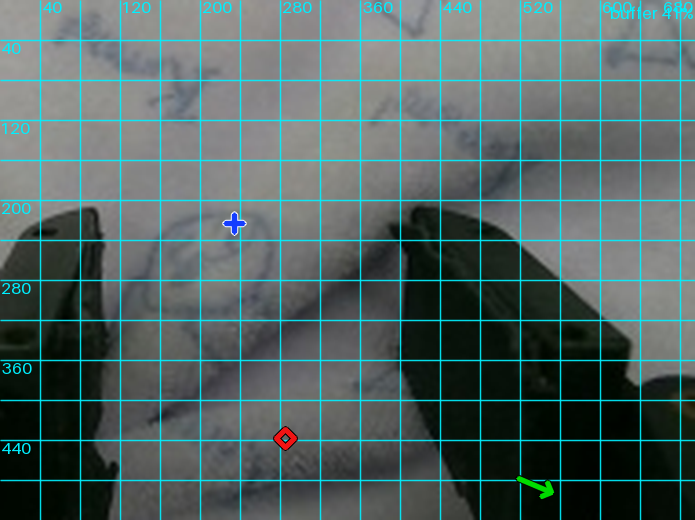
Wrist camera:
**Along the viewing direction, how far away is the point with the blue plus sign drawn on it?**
Around 117 mm.

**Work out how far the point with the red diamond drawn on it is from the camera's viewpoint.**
It's about 106 mm away.

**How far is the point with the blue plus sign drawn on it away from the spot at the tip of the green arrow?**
Looks like 58 mm.

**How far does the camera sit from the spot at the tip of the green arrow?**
Somewhere near 78 mm.

